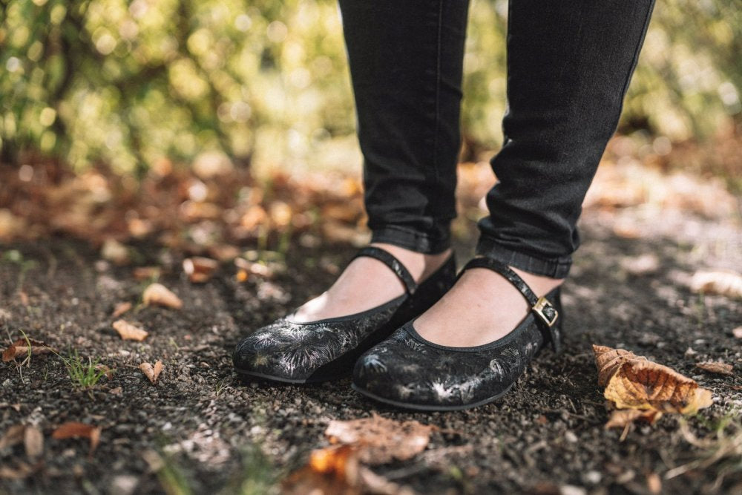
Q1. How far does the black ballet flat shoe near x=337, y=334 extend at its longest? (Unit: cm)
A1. 23.3 cm

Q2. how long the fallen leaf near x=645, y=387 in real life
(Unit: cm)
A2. 10.9 cm

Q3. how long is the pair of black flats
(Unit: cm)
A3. 31.5 cm

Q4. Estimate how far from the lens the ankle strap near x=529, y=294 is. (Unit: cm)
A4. 83.7 cm

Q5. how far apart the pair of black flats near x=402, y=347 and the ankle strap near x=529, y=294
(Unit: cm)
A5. 15.0 cm

